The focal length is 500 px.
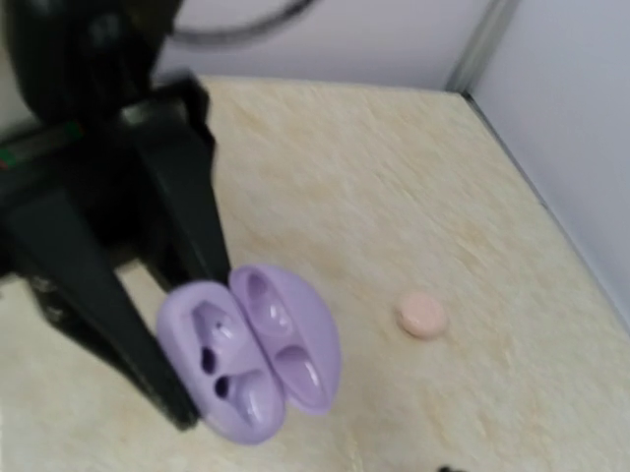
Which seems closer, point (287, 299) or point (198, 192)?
point (287, 299)

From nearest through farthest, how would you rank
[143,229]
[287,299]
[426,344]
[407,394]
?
[287,299]
[143,229]
[407,394]
[426,344]

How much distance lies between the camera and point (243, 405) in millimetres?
133

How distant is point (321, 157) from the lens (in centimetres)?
62.3

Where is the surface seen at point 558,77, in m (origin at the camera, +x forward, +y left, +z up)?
(0.693, -0.375, 0.240)

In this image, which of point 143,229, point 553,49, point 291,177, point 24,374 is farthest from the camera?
point 553,49

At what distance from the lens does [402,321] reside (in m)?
0.49

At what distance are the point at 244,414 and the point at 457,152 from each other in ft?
2.15

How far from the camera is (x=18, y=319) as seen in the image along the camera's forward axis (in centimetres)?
38.6

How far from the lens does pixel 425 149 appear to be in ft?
2.29

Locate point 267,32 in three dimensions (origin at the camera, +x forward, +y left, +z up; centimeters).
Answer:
(70.0, 6.2, 29.6)

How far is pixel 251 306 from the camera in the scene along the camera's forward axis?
13.9 centimetres

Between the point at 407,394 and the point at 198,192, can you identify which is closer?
the point at 198,192

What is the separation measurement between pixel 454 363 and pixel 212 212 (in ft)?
1.29

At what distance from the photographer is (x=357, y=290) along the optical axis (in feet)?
1.66

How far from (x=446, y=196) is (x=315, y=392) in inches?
21.64

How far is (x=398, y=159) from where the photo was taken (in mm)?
666

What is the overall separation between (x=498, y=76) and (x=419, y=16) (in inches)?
6.89

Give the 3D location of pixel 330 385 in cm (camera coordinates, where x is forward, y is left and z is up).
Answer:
(13.0, -0.5, -4.0)

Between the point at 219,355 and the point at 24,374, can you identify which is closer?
the point at 219,355

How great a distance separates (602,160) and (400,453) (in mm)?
500

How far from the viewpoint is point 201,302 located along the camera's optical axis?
131mm

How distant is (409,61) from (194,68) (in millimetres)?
365
